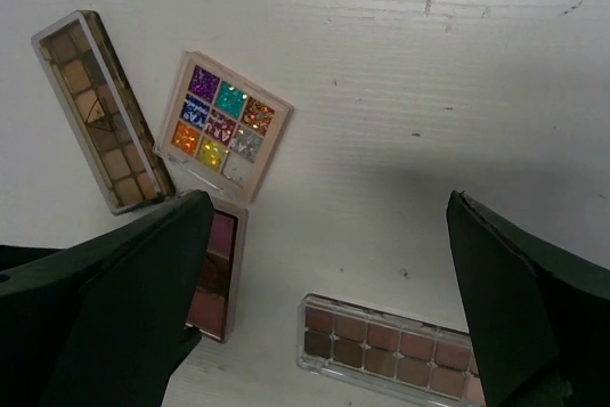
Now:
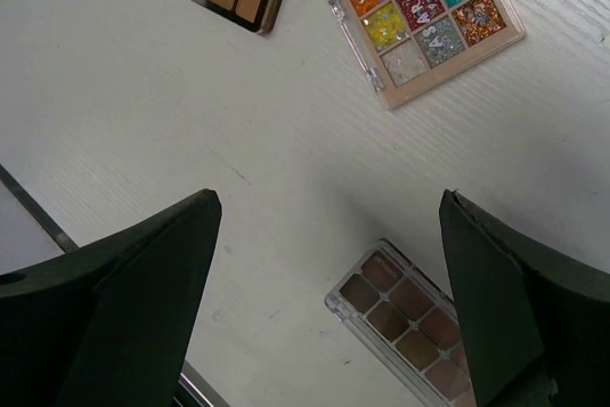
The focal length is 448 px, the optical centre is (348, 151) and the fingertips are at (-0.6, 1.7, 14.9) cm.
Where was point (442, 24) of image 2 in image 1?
[240, 132]
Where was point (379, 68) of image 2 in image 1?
[225, 182]
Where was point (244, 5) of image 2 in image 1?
[146, 190]
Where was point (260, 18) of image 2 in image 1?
[161, 190]
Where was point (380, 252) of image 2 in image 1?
[308, 307]
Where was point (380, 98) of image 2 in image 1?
[238, 201]
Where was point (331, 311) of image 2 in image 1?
[307, 370]
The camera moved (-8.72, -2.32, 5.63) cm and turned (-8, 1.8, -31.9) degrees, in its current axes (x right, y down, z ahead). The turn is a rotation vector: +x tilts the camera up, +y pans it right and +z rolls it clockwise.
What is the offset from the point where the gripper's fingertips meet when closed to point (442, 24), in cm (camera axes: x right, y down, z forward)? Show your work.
Match in image 1: (240, 132)
Lens distortion: small
Without the rotation = (240, 132) rotated by (8, -1.8, 31.9) degrees = (267, 11)
Shift in x = 267 - 442 = -175 px
Pixels from centre = 267 - 348 = -81 px
Depth = (focal length · move right - pixels from centre · move ahead) / shift = (448 · (-8.72) - (-81) · 5.63) / (-175) = (-3906.56 - (-456.03)) / (-175) = -3450.53 / (-175) = 19.7 cm
Right of the camera = (x - centre x) · depth / focal length = (442 - 348) · 19.7 / 448 = 4.1 cm
Down from the camera = (y - centre y) · depth / focal length = (24 - 151) · 19.7 / 448 = -5.6 cm
Offset = (right, down, depth) - fingertips = (4.1, -5.6, 19.7) - (-0.6, 1.7, 14.9) = (4.7, -7.3, 4.8) cm
Would closing now pinch that exact spot? no
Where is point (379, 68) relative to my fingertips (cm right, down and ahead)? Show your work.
Match in image 1: (225, 182)
Lens distortion: small
Without the rotation = (225, 182) rotated by (8, -1.8, 31.9) degrees = (228, 47)
Shift in x = 228 - 379 = -151 px
Pixels from centre = 228 - 348 = -120 px
Depth = (focal length · move right - pixels from centre · move ahead) / shift = (448 · (-8.72) - (-120) · 5.63) / (-151) = (-3906.56 - (-675.6)) / (-151) = -3230.96 / (-151) = 21.4 cm
Right of the camera = (x - centre x) · depth / focal length = (379 - 348) · 21.4 / 448 = 1.5 cm
Down from the camera = (y - centre y) · depth / focal length = (68 - 151) · 21.4 / 448 = -4.0 cm
Offset = (right, down, depth) - fingertips = (1.5, -4.0, 21.4) - (-0.6, 1.7, 14.9) = (2.1, -5.7, 6.5) cm
Would closing now pinch that exact spot? no
